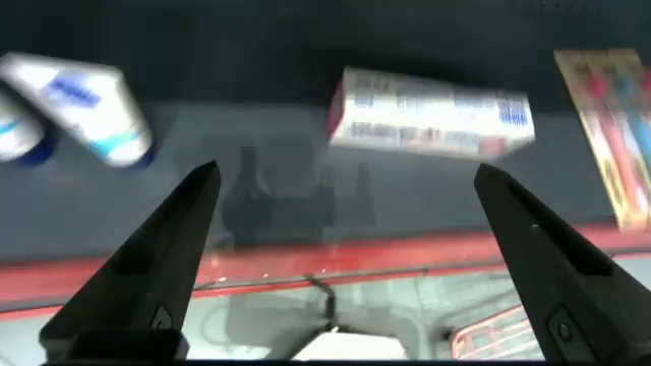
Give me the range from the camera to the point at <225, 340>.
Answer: ~29.2 cm
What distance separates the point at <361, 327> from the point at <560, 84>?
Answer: ~38.7 cm
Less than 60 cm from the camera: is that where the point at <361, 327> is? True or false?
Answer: true
